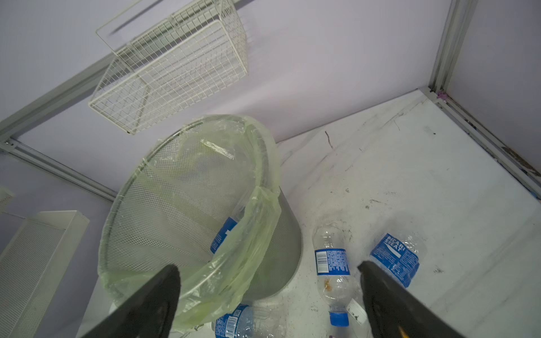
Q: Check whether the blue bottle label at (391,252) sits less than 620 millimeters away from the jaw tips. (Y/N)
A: Y
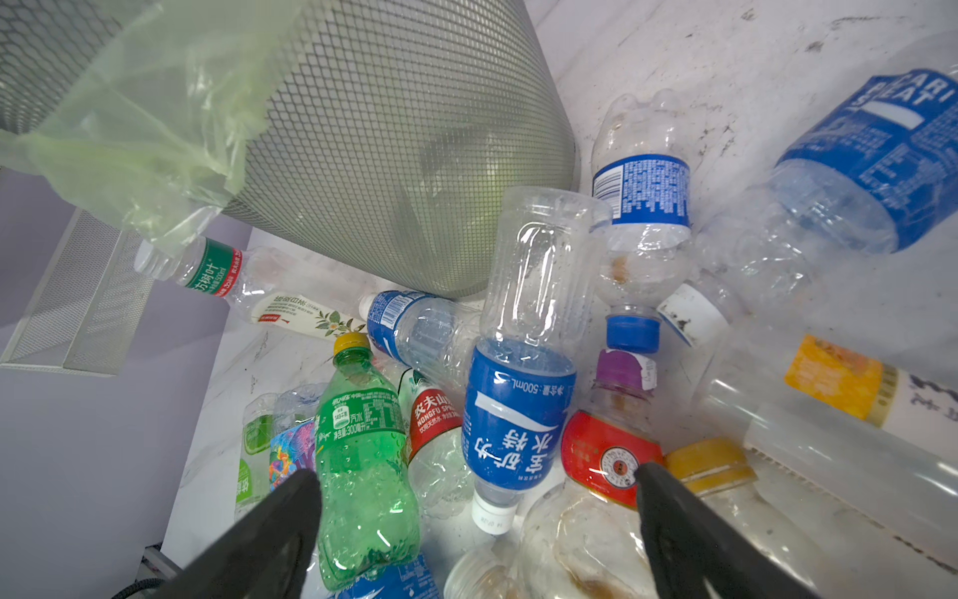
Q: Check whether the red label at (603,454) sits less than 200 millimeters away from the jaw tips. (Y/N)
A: Y
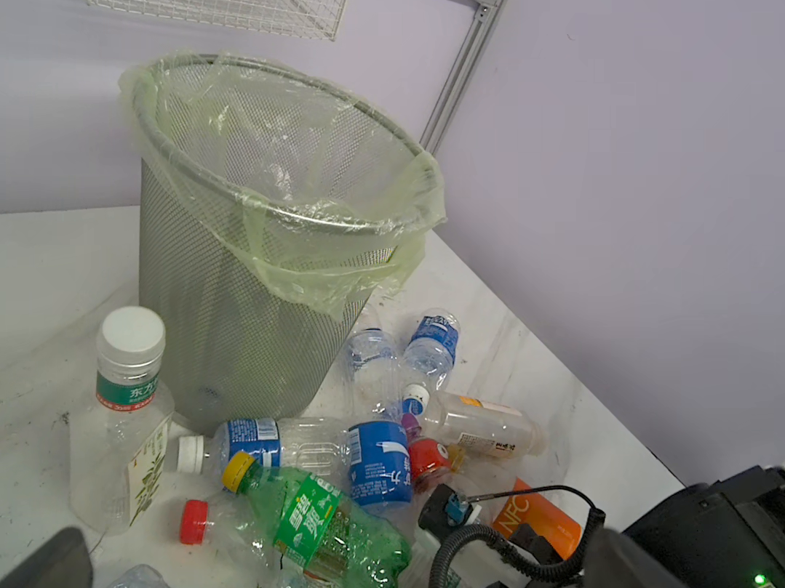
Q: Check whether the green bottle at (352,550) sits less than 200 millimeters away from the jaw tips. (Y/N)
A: N
